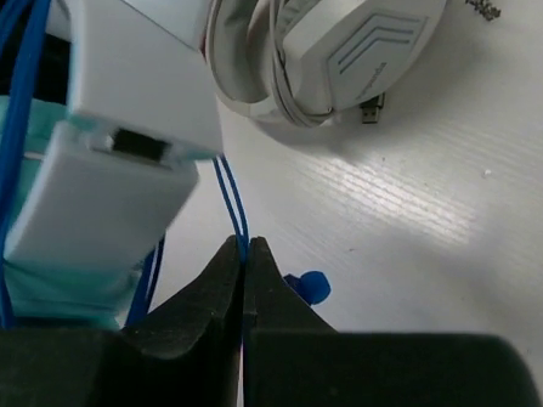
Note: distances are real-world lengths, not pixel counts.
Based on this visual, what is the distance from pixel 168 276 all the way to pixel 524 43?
0.328m

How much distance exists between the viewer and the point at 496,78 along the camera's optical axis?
31.3 cm

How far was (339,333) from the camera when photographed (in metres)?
0.034

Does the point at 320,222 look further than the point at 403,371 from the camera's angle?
Yes

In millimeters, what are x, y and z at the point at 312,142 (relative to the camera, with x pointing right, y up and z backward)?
(32, 48, -376)

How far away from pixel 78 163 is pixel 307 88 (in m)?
0.231

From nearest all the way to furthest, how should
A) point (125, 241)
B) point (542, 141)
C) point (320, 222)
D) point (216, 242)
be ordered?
point (125, 241) < point (542, 141) < point (320, 222) < point (216, 242)

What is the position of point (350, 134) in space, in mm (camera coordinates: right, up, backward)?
(60, 52, -360)

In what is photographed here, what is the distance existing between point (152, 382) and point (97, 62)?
0.215ft

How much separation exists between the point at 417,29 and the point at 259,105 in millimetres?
119

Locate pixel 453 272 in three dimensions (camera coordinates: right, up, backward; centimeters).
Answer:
(11.4, -4.3, -30.1)

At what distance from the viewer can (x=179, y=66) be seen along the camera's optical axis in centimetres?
10.3

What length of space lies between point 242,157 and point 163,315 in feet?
1.080

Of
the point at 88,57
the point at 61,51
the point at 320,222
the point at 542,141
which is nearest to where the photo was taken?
the point at 88,57

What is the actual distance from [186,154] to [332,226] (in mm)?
259

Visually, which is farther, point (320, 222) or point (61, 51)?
point (320, 222)

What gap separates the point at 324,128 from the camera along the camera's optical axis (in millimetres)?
373

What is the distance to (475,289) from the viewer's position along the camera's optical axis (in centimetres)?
29.2

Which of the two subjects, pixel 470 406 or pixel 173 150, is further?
pixel 173 150

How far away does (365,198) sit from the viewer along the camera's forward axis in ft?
1.125

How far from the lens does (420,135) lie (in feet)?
1.088

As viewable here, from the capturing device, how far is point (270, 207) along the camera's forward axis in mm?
383

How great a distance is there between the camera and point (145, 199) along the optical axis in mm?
101
